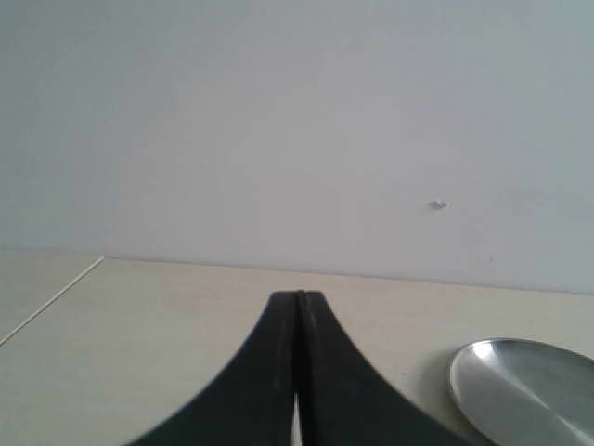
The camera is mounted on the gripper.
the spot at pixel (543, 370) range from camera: 0.492 m
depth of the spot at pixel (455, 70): 0.584 m
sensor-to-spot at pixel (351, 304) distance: 0.619 m
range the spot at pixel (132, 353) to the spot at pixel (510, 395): 0.388 m
